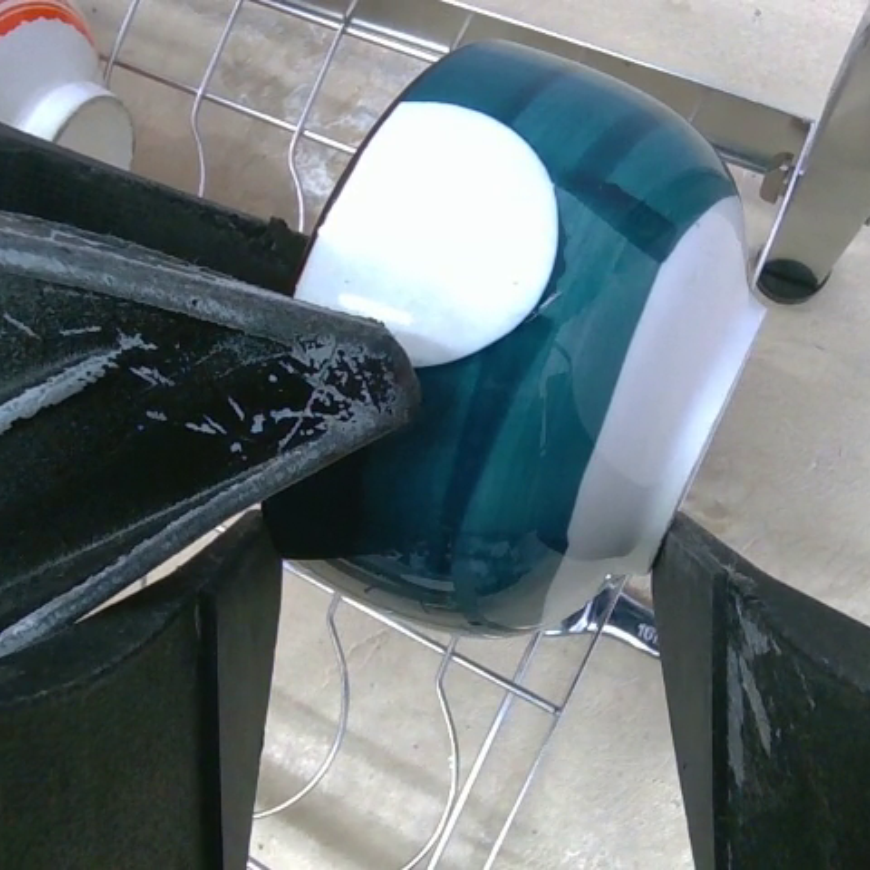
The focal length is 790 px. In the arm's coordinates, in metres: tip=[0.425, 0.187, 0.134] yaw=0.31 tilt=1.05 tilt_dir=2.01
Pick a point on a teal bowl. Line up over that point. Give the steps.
Teal bowl: at (528, 234)
Going straight down, the gripper lands at: (473, 528)
Offset right in the image ≈ 0.019 m
Offset up in the image ≈ 0.038 m
Image right, in the arm's axes = (cos(yaw), sin(yaw)) = (cos(0.31), sin(0.31)) = (0.952, 0.305)
Image up, in the arm's axes = (-sin(yaw), cos(yaw)) = (-0.305, 0.952)
Move = offset right × image right + offset up × image up = 0.019 × (0.952, 0.305) + 0.038 × (-0.305, 0.952) = (0.006, 0.042) m
New position = tip + move = (0.425, 0.187) + (0.006, 0.042) = (0.431, 0.229) m
Distance to move = √(0.006² + 0.042²) = 0.042 m
Lined up to begin with (within 0.02 m)? 0.042 ≥ 0.02, so no
